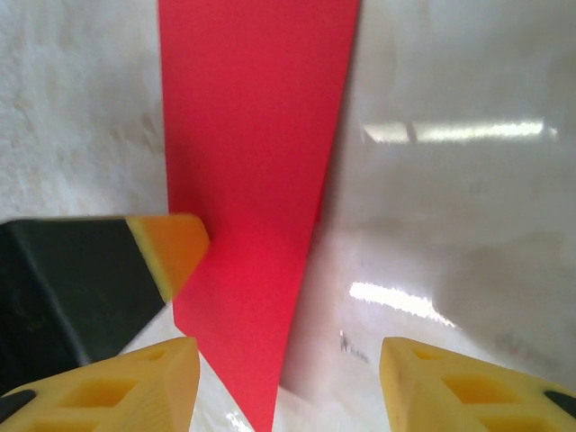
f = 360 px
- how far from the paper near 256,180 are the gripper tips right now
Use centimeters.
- Something like 6.6 centimeters.
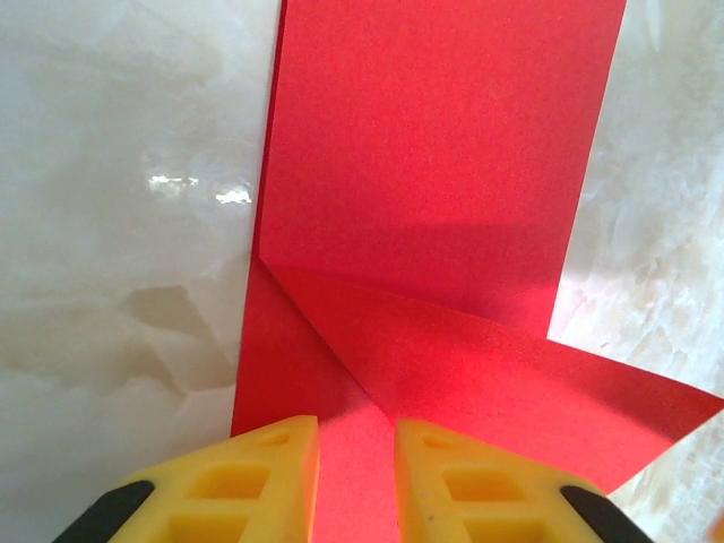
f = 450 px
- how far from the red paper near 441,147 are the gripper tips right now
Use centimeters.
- Something like 6.5 centimeters.
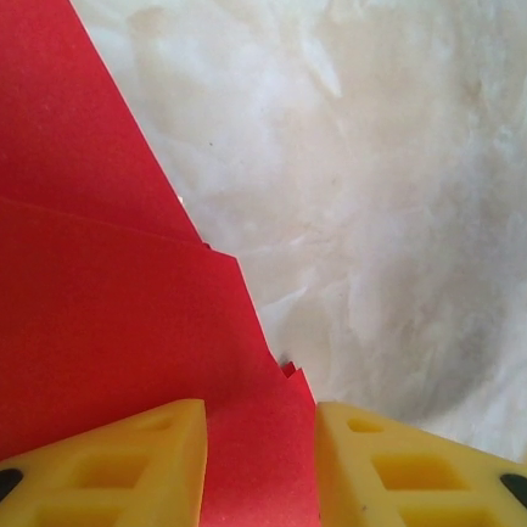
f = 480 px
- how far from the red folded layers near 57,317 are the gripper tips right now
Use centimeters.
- Something like 4.5 centimeters.
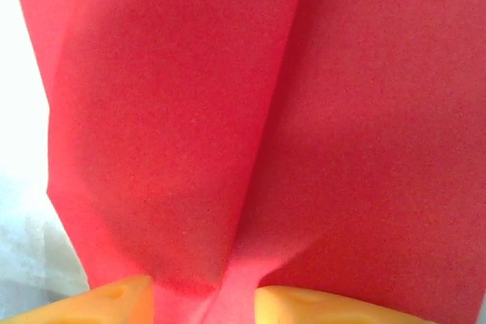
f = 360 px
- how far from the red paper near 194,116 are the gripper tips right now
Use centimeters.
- Something like 4.8 centimeters.
